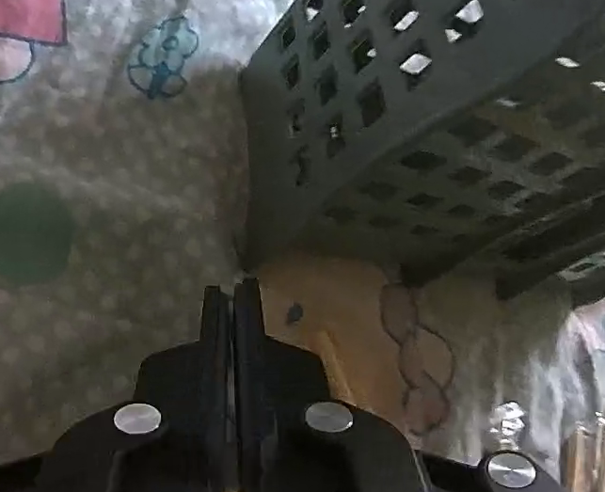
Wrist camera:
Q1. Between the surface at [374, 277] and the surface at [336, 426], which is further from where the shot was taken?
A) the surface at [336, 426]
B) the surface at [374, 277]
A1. B) the surface at [374, 277]

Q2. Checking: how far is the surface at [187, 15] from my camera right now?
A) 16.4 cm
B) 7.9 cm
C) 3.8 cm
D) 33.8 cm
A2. A) 16.4 cm

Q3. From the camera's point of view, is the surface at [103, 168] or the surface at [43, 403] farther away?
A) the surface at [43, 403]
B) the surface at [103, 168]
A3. B) the surface at [103, 168]

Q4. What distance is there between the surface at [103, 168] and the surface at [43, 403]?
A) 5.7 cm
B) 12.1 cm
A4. A) 5.7 cm

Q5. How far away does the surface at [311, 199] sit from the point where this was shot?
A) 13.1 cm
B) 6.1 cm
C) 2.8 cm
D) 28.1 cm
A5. A) 13.1 cm

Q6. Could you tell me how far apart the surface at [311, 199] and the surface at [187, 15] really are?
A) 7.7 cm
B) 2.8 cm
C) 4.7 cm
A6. A) 7.7 cm

